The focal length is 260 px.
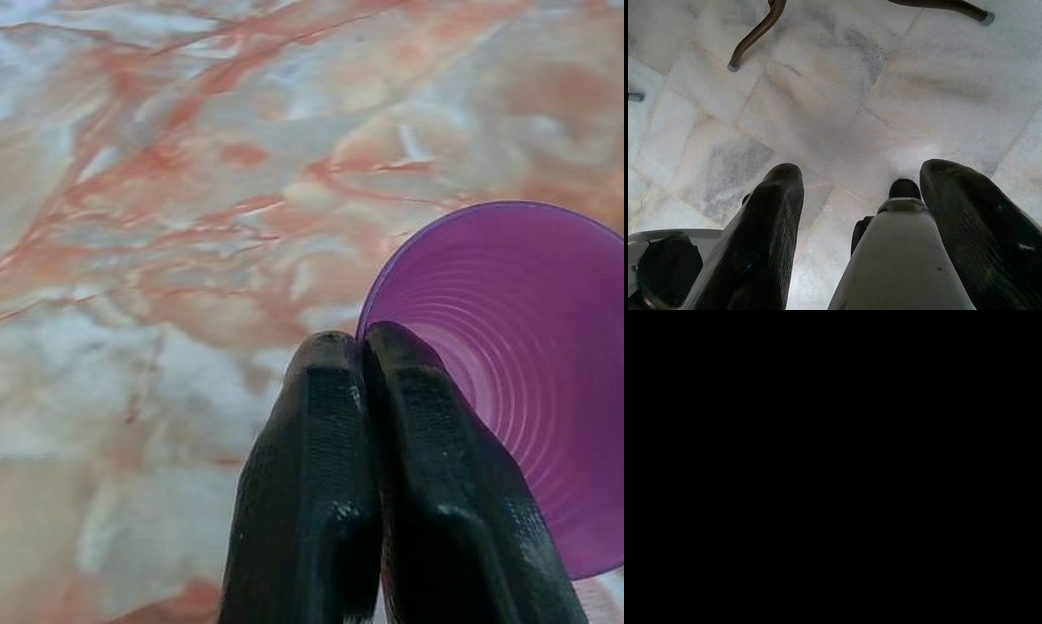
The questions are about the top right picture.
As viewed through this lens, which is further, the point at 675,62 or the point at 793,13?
the point at 675,62

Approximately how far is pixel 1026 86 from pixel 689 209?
35.22 inches

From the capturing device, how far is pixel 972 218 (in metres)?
0.066

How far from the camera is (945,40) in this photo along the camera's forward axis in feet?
1.938

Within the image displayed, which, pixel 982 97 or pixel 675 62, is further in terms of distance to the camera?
pixel 675 62

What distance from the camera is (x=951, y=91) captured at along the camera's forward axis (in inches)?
23.03

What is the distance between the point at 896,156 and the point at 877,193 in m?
0.099

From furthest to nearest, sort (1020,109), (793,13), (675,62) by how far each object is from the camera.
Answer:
(675,62) → (793,13) → (1020,109)

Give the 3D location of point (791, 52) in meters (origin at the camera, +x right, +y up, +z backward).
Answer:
(-0.111, 0.261, -0.673)

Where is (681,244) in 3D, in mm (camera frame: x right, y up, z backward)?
(-190, -115, -318)

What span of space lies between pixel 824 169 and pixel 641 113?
60.8cm

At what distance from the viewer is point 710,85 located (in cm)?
73.0

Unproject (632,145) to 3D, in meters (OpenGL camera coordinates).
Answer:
(-0.619, 0.021, -0.786)

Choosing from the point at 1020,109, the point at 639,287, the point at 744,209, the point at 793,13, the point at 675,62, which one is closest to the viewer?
the point at 744,209

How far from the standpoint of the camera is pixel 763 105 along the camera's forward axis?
2.253 feet

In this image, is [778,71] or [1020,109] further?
[778,71]

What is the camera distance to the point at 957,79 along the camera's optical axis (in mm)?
583

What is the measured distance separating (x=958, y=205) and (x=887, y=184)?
21.39 inches

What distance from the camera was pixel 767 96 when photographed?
0.685 m

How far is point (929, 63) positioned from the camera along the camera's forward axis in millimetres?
597

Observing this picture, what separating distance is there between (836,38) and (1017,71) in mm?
420

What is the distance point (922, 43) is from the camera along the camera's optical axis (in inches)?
23.67

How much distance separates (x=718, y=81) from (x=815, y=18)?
31.8cm
